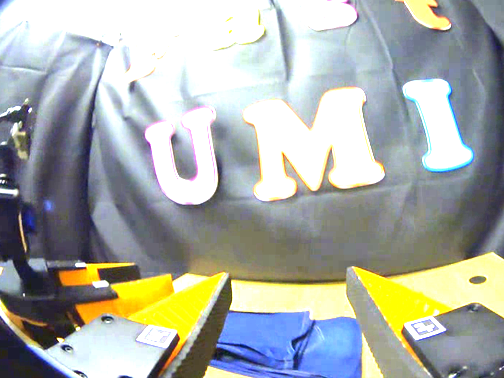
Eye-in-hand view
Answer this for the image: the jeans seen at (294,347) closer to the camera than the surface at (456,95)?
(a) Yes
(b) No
(a) Yes
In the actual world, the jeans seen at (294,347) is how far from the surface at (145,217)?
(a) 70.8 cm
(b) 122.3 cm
(a) 70.8 cm
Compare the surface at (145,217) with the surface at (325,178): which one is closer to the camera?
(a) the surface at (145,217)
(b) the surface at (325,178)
(b) the surface at (325,178)
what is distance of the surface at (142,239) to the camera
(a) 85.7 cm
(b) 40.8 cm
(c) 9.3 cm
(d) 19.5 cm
(a) 85.7 cm
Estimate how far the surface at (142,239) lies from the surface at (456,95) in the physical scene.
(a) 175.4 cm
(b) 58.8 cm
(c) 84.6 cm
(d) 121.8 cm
(d) 121.8 cm
